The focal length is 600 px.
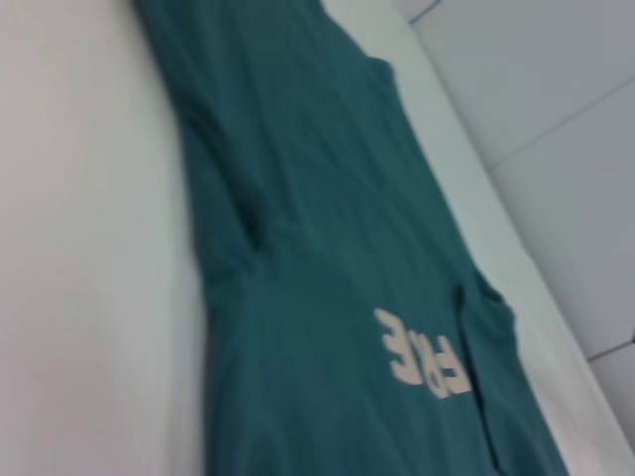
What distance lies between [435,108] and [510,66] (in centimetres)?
25.1

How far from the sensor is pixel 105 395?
204 mm

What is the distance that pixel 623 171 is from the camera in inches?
38.97

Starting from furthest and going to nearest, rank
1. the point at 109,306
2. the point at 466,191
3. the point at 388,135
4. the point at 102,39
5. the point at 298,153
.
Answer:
the point at 466,191 → the point at 388,135 → the point at 298,153 → the point at 102,39 → the point at 109,306

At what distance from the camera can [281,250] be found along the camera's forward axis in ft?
1.10

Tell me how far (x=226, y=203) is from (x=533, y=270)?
30.59 inches

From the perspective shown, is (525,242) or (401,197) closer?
(401,197)

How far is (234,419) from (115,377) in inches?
1.99

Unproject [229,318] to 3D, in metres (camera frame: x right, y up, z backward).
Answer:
(-0.037, -0.035, -0.272)

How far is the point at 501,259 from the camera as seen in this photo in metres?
0.83

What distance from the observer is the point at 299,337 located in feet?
1.01

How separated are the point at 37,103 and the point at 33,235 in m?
0.07

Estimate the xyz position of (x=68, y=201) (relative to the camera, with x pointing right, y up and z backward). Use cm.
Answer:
(-9.5, 1.6, -23.9)

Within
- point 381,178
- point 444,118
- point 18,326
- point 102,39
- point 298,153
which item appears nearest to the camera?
point 18,326

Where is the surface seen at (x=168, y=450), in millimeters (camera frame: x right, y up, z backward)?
(-50, -73, -213)

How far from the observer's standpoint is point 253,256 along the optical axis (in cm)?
30.5

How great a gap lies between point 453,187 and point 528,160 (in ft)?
1.15

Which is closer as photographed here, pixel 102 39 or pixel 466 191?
pixel 102 39

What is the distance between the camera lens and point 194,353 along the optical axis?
0.818 ft

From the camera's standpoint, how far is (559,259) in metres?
1.02

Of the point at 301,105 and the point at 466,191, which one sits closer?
the point at 301,105

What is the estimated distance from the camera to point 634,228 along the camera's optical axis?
95.6 centimetres

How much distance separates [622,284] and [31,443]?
95.3 centimetres
